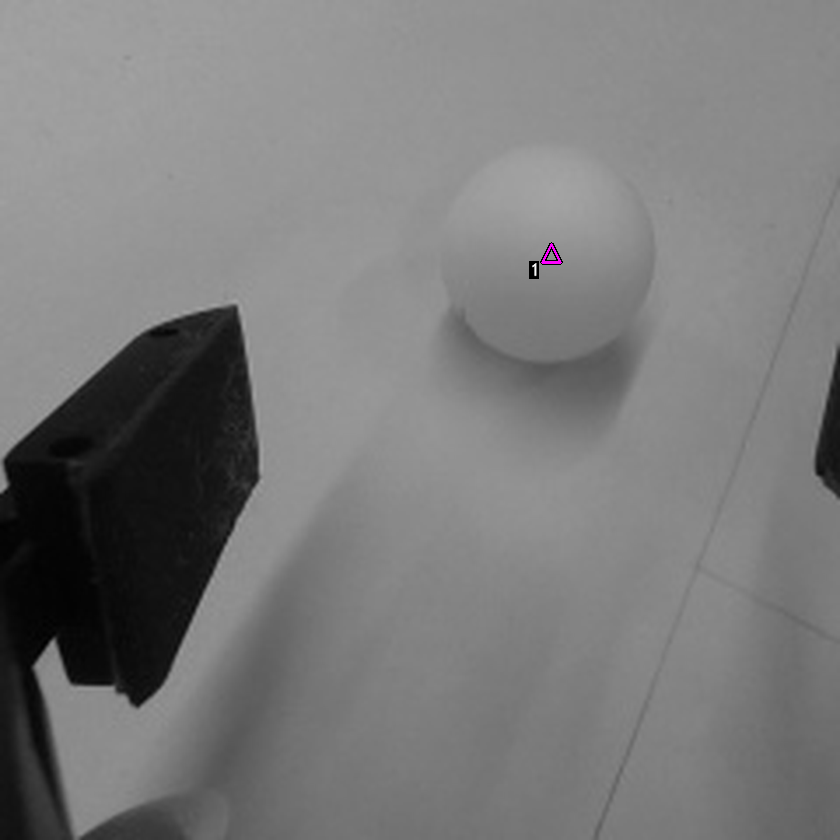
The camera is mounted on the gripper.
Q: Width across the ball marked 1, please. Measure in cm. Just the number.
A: 3.8
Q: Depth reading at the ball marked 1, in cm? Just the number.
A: 12.6
